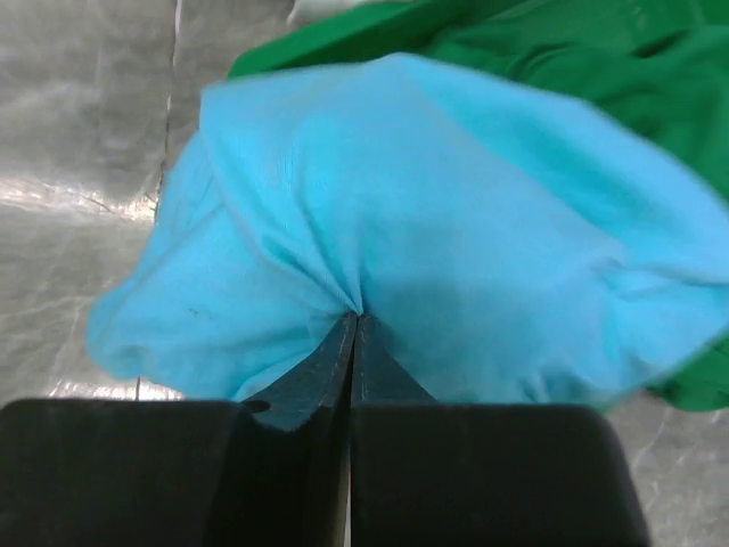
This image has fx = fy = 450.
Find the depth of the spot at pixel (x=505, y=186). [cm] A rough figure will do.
approx. 15 cm

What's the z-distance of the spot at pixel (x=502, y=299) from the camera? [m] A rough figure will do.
approx. 0.14 m

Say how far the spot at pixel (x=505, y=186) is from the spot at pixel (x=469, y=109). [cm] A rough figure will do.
approx. 3 cm

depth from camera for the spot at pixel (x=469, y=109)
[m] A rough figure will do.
approx. 0.16 m

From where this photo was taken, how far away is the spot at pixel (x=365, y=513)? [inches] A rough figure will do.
approx. 1 in

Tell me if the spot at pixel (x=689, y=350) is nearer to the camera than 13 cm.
no

